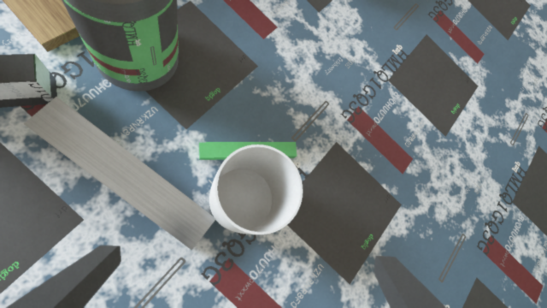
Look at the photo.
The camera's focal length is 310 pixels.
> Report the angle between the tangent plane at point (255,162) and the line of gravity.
around 2°
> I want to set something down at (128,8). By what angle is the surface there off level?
around 90°
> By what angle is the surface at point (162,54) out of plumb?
around 0°
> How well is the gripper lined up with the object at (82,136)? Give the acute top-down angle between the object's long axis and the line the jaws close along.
around 33°
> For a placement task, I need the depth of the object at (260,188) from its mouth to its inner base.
around 6.5 centimeters
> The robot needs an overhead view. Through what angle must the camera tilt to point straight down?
around 22°
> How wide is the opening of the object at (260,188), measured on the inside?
around 5.5 centimeters
